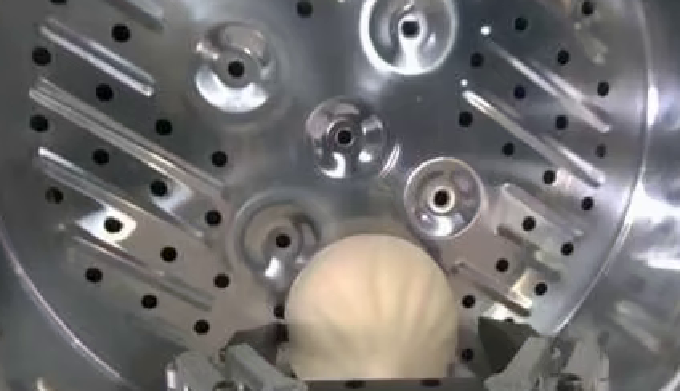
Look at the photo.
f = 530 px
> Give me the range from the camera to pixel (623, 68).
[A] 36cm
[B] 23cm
B
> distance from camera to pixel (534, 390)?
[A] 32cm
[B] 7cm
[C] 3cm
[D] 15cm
D
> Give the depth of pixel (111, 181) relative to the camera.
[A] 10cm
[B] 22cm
B
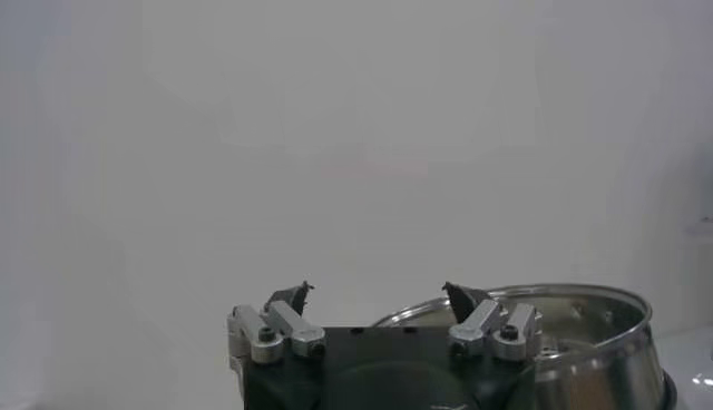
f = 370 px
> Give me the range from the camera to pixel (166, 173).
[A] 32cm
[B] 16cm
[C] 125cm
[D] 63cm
D
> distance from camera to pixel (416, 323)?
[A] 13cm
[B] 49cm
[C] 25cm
B
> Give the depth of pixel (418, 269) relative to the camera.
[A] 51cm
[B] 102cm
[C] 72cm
C
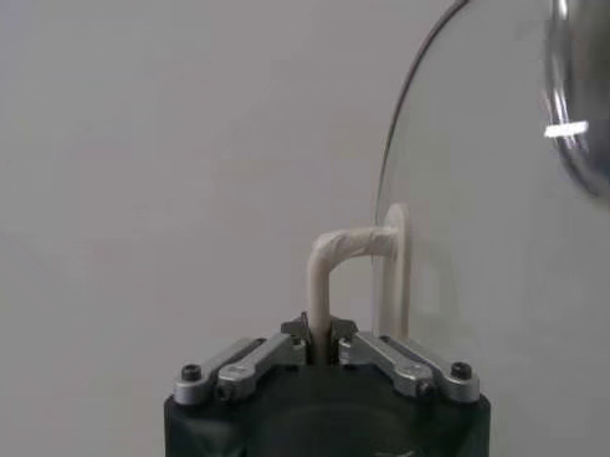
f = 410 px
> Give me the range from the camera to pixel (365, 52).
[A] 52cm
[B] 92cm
A
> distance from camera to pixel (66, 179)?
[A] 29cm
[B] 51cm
B
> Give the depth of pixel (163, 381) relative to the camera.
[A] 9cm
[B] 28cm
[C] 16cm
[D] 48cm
D
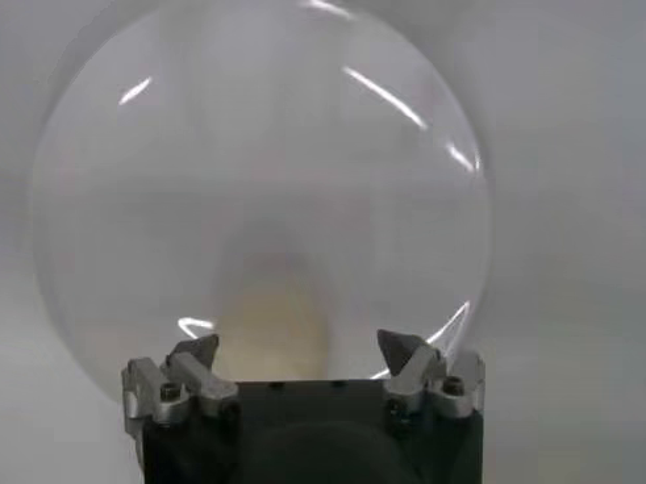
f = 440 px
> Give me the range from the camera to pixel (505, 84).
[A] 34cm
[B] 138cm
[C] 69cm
A
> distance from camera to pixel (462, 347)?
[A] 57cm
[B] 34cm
B
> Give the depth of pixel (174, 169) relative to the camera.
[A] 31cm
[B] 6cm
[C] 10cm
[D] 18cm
A
